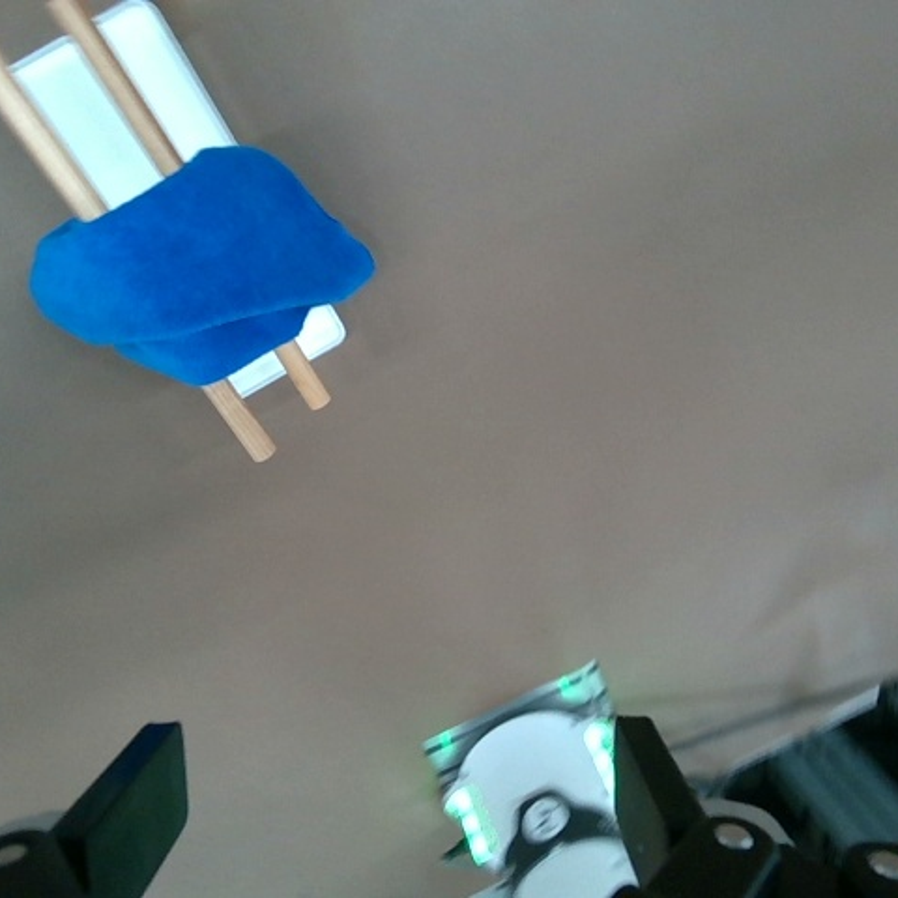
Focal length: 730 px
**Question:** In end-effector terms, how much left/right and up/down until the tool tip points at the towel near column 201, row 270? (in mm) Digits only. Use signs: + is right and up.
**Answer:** (-116, 139)

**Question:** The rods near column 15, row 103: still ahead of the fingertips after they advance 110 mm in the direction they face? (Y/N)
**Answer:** Y.

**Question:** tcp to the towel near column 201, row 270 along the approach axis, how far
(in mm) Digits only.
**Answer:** 216

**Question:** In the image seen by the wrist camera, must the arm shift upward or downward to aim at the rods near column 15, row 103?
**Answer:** up

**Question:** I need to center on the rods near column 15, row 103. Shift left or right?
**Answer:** left

